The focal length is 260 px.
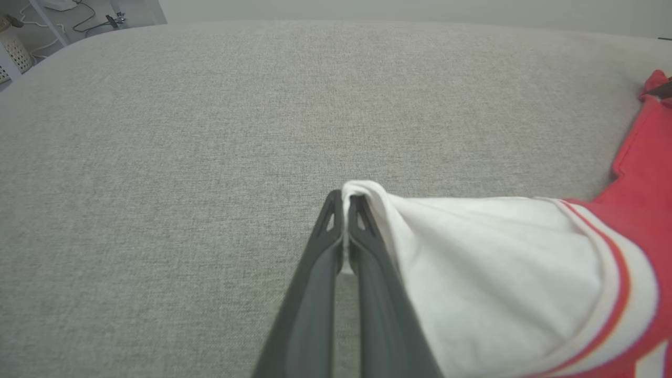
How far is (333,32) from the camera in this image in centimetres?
28.8

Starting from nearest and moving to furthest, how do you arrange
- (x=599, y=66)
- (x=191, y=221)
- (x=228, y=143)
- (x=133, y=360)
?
(x=133, y=360) < (x=191, y=221) < (x=228, y=143) < (x=599, y=66)

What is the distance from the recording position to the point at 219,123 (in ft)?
0.609

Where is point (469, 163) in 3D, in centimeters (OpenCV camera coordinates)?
(8.9, -1.2, 16.9)

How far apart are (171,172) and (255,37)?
0.628ft

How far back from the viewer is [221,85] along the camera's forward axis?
0.214m

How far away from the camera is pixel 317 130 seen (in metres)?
0.183

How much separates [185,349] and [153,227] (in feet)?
0.219

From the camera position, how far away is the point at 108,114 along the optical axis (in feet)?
0.634

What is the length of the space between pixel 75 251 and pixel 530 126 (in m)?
0.304

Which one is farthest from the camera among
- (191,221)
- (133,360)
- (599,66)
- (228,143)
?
(599,66)

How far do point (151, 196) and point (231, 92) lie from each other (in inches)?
4.06

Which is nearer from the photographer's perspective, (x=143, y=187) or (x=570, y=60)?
(x=143, y=187)

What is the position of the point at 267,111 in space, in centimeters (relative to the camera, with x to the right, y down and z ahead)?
(-5.2, -5.3, 19.5)

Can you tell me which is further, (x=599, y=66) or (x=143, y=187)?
(x=599, y=66)

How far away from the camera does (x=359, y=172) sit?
162 millimetres

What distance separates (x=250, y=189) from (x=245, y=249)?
3.7cm

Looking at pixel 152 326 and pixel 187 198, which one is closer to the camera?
pixel 152 326

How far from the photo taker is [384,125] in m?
0.187

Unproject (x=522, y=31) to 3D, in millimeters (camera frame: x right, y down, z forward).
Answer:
(242, -194, 321)

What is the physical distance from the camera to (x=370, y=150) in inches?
6.81

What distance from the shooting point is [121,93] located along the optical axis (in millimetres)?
210
